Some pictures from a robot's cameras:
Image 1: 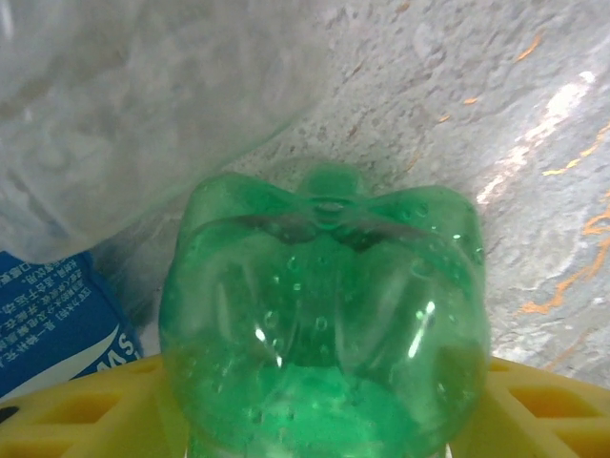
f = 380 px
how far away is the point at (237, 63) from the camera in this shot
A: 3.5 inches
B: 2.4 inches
A
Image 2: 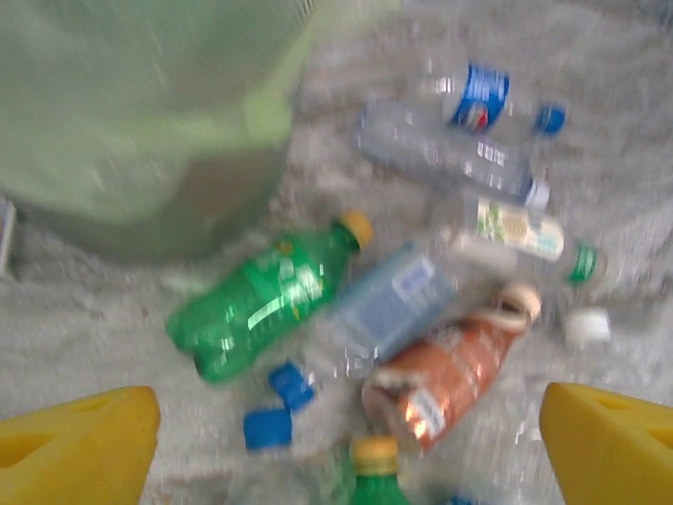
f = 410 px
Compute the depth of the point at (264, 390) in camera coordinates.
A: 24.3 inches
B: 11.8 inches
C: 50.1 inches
B
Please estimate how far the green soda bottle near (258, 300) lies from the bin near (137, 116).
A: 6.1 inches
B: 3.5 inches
A
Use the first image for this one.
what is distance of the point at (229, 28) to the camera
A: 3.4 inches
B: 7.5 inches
A
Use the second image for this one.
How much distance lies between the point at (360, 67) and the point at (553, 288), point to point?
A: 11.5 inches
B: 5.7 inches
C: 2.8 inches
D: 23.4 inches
A
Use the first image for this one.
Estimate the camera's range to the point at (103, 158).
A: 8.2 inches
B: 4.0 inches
B
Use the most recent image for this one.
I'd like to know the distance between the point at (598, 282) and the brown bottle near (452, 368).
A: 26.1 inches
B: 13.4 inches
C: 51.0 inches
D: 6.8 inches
D
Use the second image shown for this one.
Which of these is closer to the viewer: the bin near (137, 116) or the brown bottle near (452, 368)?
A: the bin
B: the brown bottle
A
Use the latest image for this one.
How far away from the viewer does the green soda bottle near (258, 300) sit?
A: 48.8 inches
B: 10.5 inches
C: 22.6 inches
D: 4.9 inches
B
